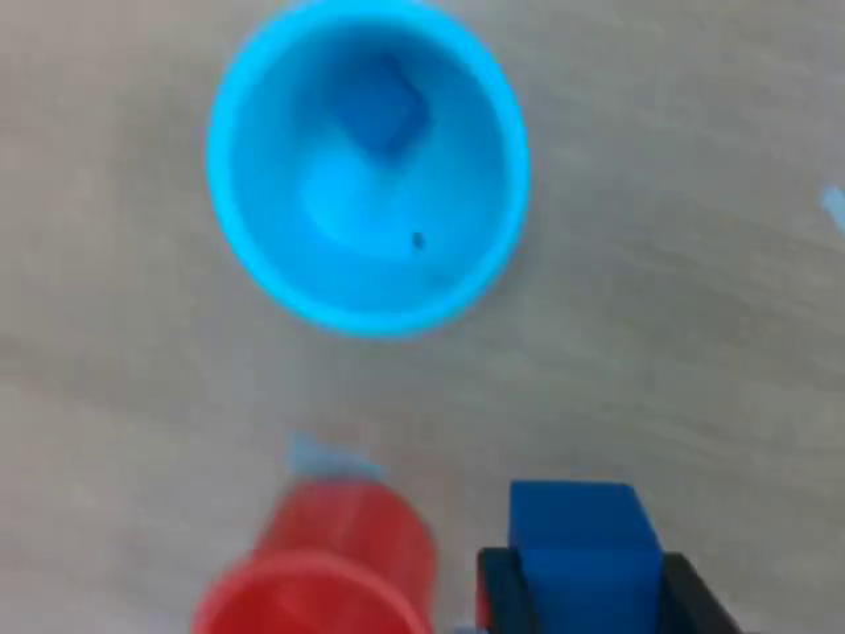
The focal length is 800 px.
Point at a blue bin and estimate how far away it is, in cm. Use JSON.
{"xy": [367, 157], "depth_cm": 31.6}
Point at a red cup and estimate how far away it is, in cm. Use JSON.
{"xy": [341, 562], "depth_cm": 29.0}
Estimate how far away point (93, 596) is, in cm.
39.4
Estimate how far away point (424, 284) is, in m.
0.278
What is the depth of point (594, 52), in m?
0.299
